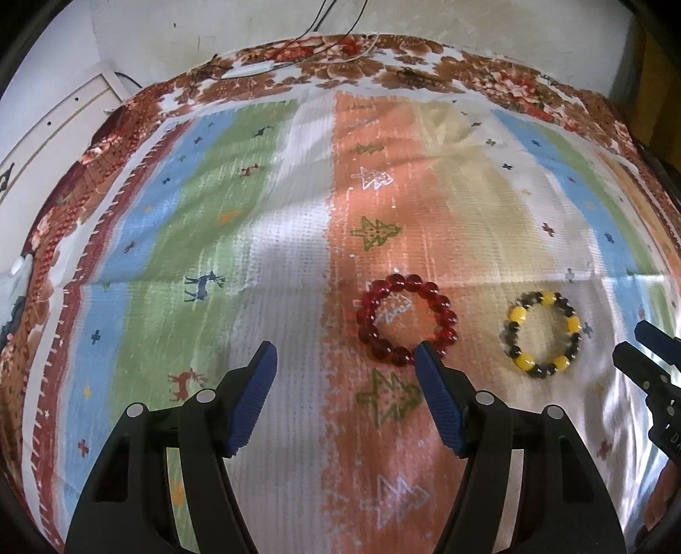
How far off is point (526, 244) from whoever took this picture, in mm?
205 millimeters.

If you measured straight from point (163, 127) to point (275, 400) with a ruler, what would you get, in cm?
59.9 centimeters.

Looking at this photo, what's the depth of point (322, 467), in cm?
12.4 centimeters.

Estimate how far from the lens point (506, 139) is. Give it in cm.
31.7 centimeters.

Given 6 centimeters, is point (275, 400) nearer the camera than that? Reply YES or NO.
NO.

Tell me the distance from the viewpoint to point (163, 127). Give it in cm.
39.7 centimeters.

